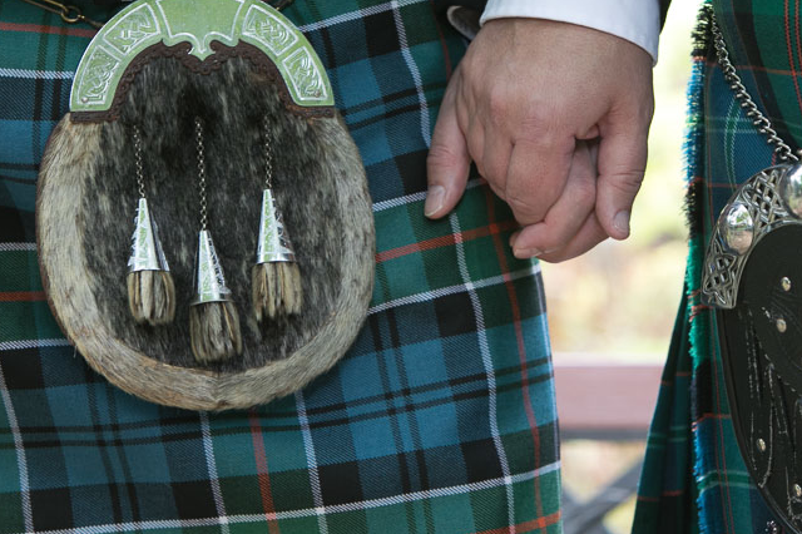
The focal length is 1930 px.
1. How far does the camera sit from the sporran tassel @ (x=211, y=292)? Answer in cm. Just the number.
102.2
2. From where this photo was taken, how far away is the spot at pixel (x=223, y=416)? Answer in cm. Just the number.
106.7
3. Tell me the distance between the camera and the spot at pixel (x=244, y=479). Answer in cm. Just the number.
107.0
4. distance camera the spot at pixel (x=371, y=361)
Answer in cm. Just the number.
107.5
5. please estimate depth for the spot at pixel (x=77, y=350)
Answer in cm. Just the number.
104.1
